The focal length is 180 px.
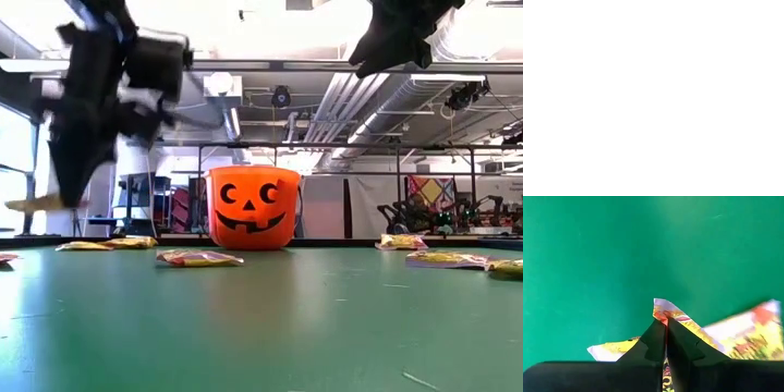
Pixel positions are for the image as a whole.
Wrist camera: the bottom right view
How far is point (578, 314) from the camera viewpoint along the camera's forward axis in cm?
15.7

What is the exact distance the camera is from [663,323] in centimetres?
9.5

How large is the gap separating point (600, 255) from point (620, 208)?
0.038 m

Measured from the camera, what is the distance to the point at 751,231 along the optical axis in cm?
13.6

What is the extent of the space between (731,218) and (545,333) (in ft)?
0.615

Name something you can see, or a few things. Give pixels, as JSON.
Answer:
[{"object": "yellow candy packet", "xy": [662, 312]}]

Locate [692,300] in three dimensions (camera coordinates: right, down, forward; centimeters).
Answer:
(3.5, 0.6, 15.8)

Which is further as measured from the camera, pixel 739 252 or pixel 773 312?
pixel 773 312

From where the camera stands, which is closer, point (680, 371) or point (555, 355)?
point (680, 371)

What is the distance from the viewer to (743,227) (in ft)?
0.443

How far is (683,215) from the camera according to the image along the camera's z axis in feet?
0.422

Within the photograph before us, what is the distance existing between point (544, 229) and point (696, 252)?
0.115m

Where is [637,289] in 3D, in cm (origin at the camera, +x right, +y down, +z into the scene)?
(-1.4, -0.4, 15.1)

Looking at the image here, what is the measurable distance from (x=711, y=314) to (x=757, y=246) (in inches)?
2.68

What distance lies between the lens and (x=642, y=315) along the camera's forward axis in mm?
162

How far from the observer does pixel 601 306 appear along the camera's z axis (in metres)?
0.155

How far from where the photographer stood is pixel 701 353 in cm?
6.3

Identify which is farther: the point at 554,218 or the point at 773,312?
the point at 773,312
